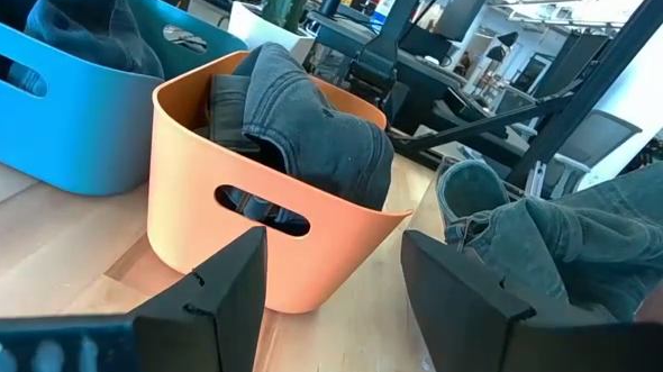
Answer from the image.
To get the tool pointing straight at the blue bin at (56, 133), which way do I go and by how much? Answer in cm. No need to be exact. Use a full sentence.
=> The horizontal and vertical correction to target the blue bin at (56, 133) is 18cm left and 0cm up.
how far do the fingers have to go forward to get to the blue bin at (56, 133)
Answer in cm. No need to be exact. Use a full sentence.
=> Only counting the approach direction, the blue bin at (56, 133) is forward of the fingertip plane by 14cm.
